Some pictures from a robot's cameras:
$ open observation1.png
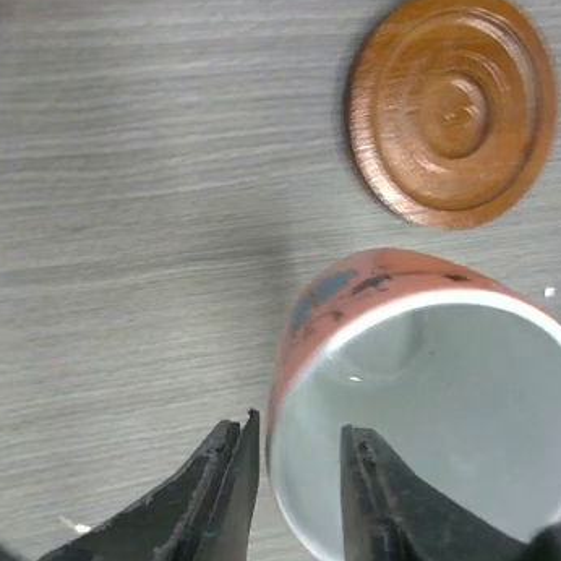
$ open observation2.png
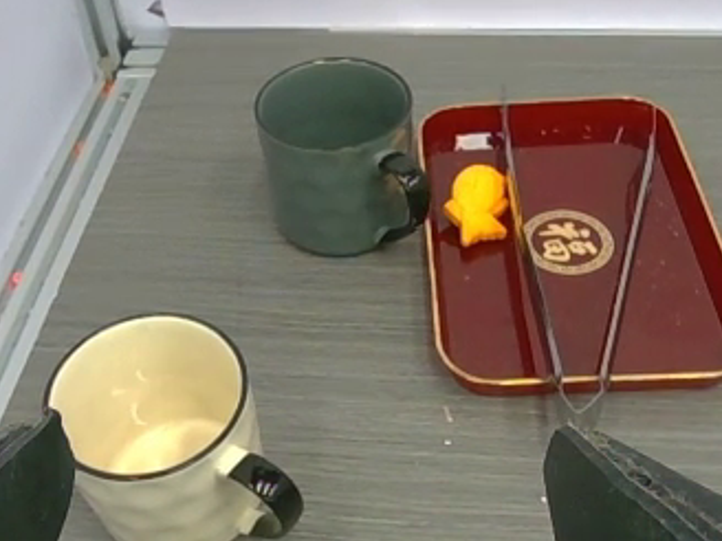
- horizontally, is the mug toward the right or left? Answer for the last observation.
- Left
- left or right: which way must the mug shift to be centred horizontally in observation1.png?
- Left
